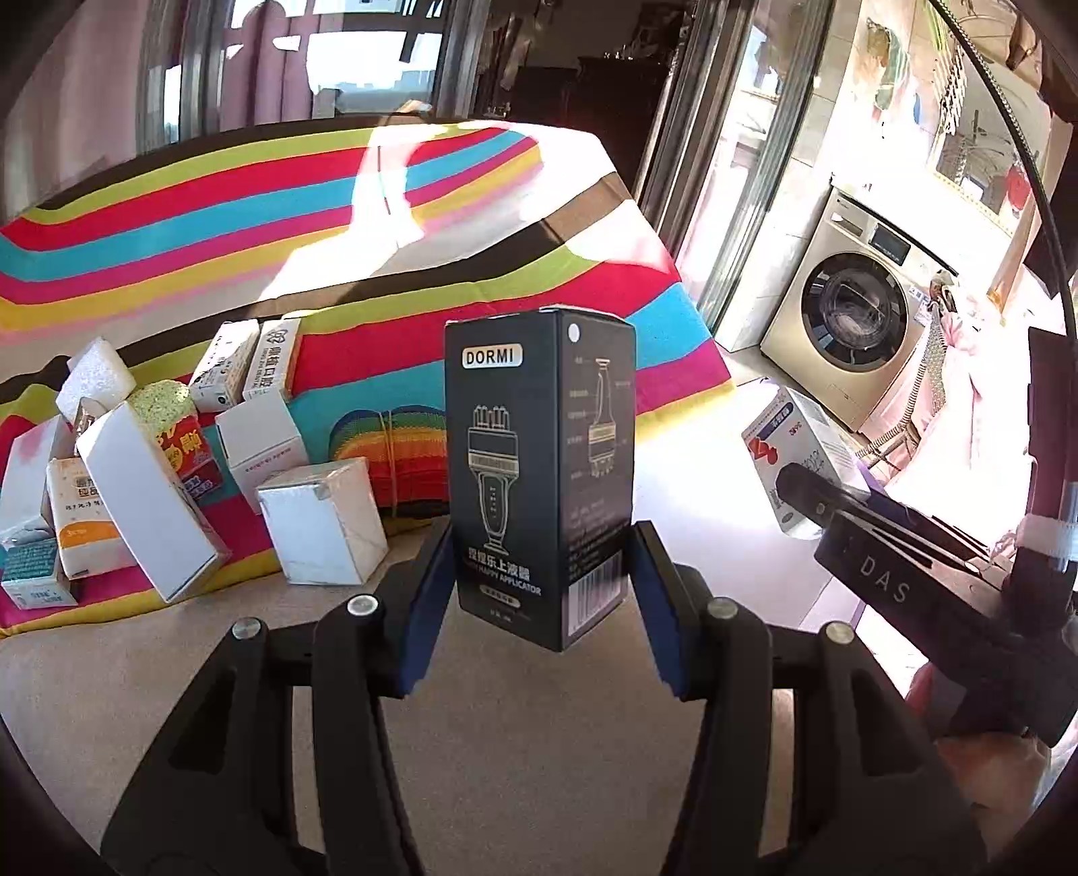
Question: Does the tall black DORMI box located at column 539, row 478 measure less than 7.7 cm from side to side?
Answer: yes

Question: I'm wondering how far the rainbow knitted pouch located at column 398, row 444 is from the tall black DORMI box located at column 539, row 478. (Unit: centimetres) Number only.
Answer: 11.6

